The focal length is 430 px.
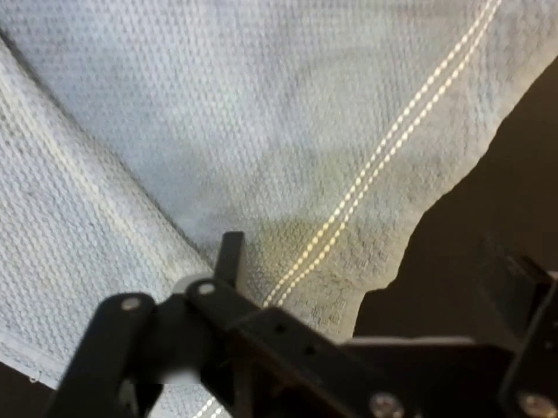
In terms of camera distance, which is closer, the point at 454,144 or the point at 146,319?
the point at 146,319

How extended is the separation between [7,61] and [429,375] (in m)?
0.236

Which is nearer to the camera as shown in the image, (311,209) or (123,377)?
(123,377)

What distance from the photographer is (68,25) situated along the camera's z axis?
21.5cm

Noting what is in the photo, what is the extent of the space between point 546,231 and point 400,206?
12.4cm

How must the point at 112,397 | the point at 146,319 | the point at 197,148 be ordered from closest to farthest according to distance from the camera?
1. the point at 112,397
2. the point at 146,319
3. the point at 197,148

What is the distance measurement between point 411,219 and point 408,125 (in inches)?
2.58

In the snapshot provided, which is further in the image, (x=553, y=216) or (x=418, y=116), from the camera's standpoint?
(x=553, y=216)

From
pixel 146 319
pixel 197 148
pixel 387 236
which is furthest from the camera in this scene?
pixel 387 236

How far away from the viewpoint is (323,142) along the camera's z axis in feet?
0.847

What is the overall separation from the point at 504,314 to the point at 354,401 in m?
0.094

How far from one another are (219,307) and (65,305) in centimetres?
19.1

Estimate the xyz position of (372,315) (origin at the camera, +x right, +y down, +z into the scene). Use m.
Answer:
(0.069, 0.078, 0.310)

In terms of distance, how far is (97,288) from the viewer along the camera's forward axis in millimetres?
259

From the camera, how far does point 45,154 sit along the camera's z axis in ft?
0.767

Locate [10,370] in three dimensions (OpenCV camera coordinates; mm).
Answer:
(-172, 103, 275)

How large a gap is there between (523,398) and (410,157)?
0.703 ft

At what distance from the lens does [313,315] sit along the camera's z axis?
0.965 ft

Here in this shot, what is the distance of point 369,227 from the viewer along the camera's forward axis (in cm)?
28.3

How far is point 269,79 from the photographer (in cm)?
24.0

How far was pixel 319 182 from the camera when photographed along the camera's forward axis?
0.265 meters

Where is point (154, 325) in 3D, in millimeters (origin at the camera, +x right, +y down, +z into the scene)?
(-32, 30, 108)

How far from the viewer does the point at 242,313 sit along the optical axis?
0.101 metres
